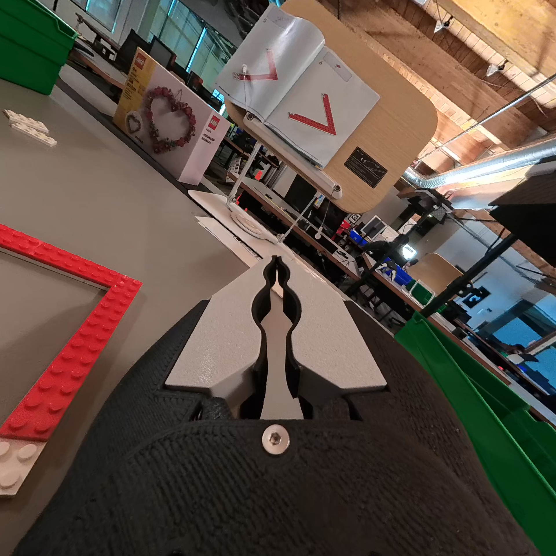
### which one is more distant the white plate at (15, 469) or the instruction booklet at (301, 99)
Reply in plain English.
As for the white plate at (15, 469) and the instruction booklet at (301, 99), the farther away is the instruction booklet.

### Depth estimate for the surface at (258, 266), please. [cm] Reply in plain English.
The surface at (258, 266) appears at a camera distance of 12.0 centimeters.

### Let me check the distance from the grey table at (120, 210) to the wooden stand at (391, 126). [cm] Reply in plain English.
From the grey table at (120, 210) to the wooden stand at (391, 126) it is 44.8 centimeters.

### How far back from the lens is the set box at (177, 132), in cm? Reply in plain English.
Relative to the camera, the set box at (177, 132) sits at a depth of 42.4 centimeters.

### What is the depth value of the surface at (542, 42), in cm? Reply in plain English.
From where the picture was taken, the surface at (542, 42) is about 222.5 centimeters away.

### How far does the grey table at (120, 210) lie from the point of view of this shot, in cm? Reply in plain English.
From the viewpoint of this photo, the grey table at (120, 210) is 25.7 centimeters away.

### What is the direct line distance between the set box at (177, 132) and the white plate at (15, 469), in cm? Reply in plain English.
Taking depth into account, the set box at (177, 132) and the white plate at (15, 469) are 48.3 centimeters apart.

